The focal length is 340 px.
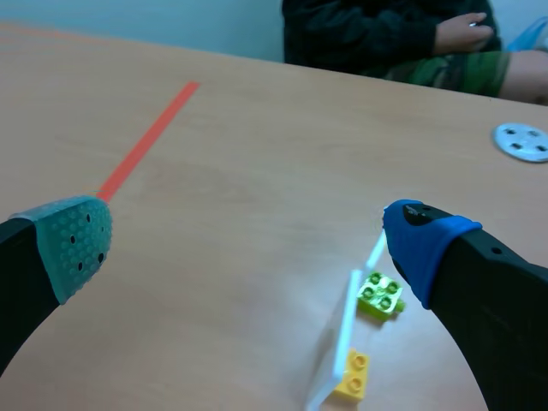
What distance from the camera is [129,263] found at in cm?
32.9

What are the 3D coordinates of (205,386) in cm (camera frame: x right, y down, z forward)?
(-5.9, 14.7, 26.7)

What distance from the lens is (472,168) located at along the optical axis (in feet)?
1.363

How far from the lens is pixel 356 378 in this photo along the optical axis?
0.252 metres

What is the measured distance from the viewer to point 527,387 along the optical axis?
0.063 meters

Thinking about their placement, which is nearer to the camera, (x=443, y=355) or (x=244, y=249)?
(x=443, y=355)

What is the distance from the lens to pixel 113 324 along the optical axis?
292 millimetres

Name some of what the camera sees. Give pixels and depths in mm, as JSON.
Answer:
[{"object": "lime-green toy brick", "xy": [381, 295], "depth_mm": 294}, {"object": "yellow toy brick", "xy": [353, 372], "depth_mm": 257}]

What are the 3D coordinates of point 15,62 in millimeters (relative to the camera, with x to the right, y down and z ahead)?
(-448, -240, 562)

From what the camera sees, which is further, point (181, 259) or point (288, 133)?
point (288, 133)

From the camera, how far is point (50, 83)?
0.524m

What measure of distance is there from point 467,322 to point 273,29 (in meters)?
1.071

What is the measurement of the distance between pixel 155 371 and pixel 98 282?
104mm

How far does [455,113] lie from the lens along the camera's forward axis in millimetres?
484

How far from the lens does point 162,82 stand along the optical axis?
532 millimetres

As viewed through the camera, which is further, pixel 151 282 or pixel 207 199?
pixel 207 199

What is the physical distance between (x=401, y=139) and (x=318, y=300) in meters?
0.258

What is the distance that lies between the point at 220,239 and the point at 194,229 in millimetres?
31
